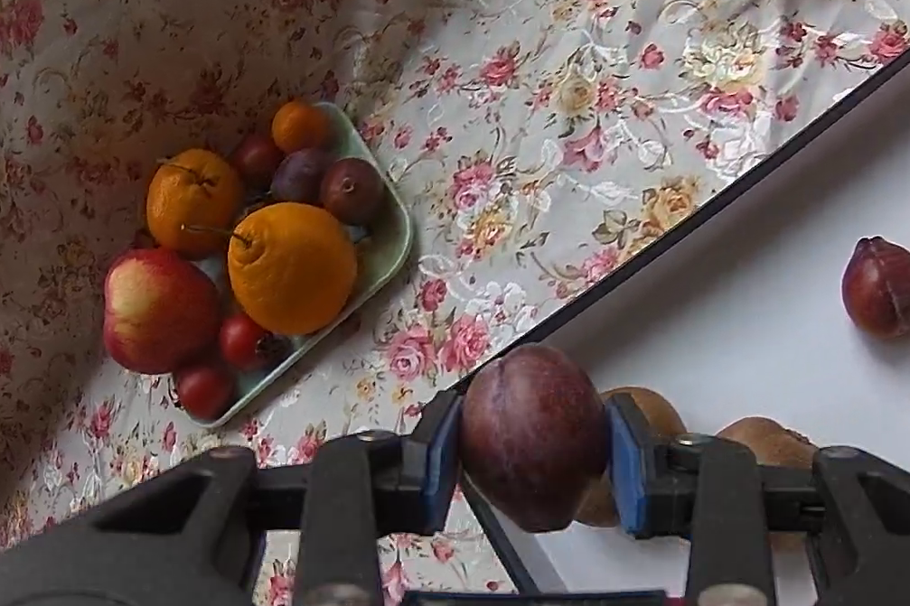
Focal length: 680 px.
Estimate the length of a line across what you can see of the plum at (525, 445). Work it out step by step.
Actual size ≈ 3.0 cm
Opposite edges: (482, 493), (589, 378)
Size in pixels = √((589 − 482)² + (493 − 378)²) = 157 px
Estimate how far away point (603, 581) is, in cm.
25.6
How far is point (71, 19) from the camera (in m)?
0.30
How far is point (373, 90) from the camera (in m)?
0.40
